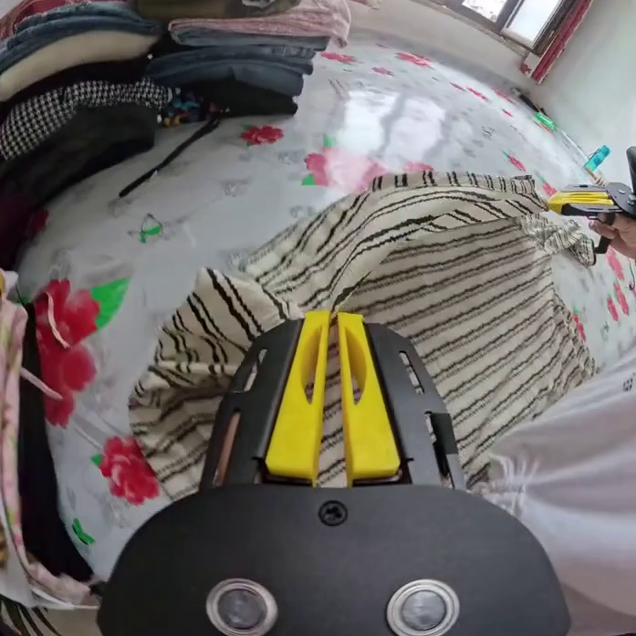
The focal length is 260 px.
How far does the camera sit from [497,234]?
41.5 centimetres

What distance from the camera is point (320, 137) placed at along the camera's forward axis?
489mm

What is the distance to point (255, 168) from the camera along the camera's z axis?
1.397ft

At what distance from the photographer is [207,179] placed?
0.40 metres

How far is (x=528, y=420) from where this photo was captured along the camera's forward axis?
0.964 feet

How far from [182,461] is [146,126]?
61.6 centimetres

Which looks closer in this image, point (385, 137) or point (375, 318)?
point (375, 318)

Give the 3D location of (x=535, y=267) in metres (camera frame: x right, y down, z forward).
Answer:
(0.455, -0.105, 0.412)

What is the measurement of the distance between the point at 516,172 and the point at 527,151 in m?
0.35

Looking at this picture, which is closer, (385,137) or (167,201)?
(167,201)

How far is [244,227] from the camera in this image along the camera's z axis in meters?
0.37

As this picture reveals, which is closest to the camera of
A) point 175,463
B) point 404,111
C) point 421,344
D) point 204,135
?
point 175,463

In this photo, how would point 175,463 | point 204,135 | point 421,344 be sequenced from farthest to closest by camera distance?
point 204,135, point 421,344, point 175,463

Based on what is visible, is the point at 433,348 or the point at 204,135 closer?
the point at 433,348

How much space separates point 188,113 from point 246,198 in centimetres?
34.5

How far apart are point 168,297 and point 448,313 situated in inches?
15.68

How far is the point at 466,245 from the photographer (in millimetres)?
385

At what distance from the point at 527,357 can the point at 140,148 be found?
0.86 metres

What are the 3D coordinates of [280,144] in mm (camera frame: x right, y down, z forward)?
(-84, -359, 462)

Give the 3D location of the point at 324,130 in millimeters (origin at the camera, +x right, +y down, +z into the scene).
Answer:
(7, -437, 505)

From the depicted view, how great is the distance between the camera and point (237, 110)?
0.47 m

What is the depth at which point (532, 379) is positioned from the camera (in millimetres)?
329

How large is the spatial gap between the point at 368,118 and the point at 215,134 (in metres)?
0.40
